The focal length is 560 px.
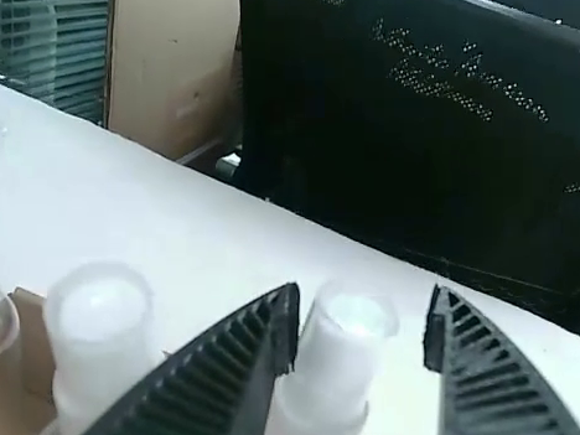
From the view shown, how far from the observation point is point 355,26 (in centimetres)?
48.9

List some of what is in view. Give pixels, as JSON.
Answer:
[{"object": "black mesh chair", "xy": [474, 156]}]

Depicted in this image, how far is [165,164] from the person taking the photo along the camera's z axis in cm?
47.1

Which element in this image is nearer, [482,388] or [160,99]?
[482,388]

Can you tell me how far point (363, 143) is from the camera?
1.852 ft

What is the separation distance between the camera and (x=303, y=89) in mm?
561

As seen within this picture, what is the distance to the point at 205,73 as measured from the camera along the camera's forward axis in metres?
1.519

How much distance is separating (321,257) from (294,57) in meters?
0.222

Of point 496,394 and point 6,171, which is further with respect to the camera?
point 6,171

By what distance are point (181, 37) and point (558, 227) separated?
1.087 meters

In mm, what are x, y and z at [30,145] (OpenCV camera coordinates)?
(-195, -54, 440)

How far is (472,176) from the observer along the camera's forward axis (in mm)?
529

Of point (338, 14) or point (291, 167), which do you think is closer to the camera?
point (338, 14)

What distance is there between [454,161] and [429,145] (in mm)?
28

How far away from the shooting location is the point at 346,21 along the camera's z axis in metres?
0.491

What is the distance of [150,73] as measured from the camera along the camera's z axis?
1.345 meters

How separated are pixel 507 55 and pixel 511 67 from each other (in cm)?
1.1

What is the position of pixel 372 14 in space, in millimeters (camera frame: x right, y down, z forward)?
(71, -174, 475)
